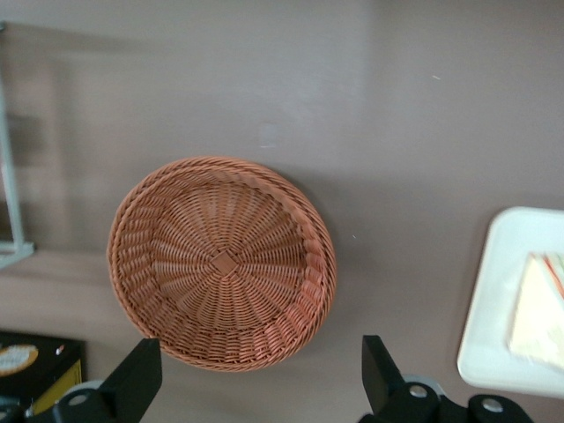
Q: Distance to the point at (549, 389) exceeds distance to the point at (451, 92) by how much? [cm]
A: 8.3
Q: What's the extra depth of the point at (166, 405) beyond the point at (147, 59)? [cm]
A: 13.2
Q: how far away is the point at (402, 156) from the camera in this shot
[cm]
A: 44.0
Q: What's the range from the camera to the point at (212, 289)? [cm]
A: 49.0
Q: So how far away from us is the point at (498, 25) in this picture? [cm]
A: 39.6
